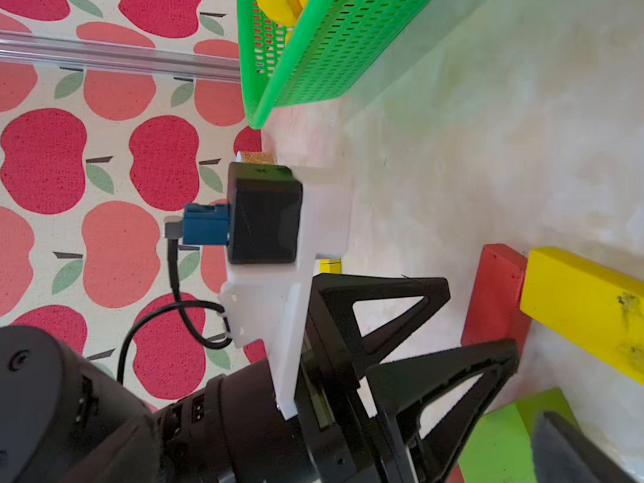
Please estimate how far the red block at (495, 317) lies ahead of the gripper tips along its pointing axis. No need to be exact. Say it as you would aloud.
Ten centimetres
Test item: indicate whether the yellow block at (623, 319) is located left or right of the gripper.
Right
What two moves in the plane perpendicular to the gripper's axis would put the TCP in line with the green block at (495, 461)? No need to be exact. Say it as you would aloud.
Seven centimetres to the right and ten centimetres down
Compute the depth of the yellow block at (623, 319) in camera coordinates. No need to be exact. Say it as you would aloud.
Fifteen centimetres
need to line the fingers up with the red block at (495, 317), which way, left or right?
Right
How far back from the lens is the green block at (495, 461)? No need to be exact. Say it as you would aloud.
Nineteen centimetres
